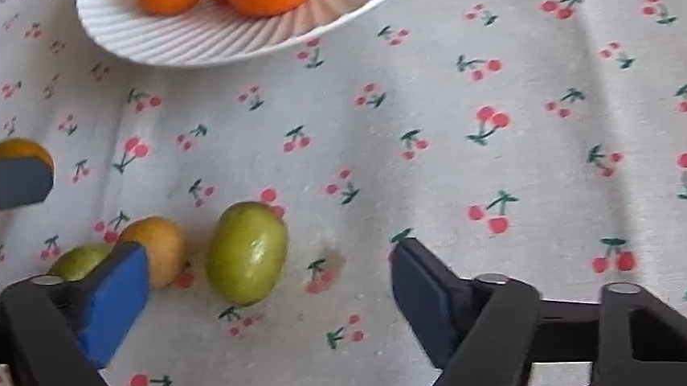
**Based on the image, is the green fruit at pixel (251, 239) less than 5.5 centimetres across?**
yep

**If the robot picked up the green fruit at pixel (251, 239), which horizontal direction would it need to carry it to reach the soft cherry-print cloth at pixel (652, 71)?**
right

**For moving the soft cherry-print cloth at pixel (652, 71) to the green fruit at pixel (251, 239), state the direction in the image: up or down.**
down

